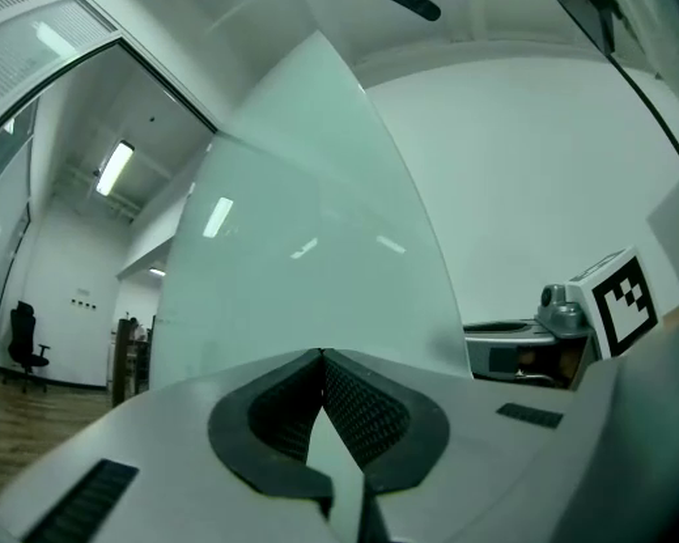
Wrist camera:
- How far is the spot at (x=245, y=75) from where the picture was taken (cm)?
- 115.0 cm from the camera.
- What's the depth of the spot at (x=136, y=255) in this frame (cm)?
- The depth is 193.7 cm.
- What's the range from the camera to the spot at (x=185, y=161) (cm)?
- 215.6 cm.
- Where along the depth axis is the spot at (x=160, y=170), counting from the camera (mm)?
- About 2017 mm from the camera.
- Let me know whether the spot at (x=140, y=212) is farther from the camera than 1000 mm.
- yes
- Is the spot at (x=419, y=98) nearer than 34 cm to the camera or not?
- no
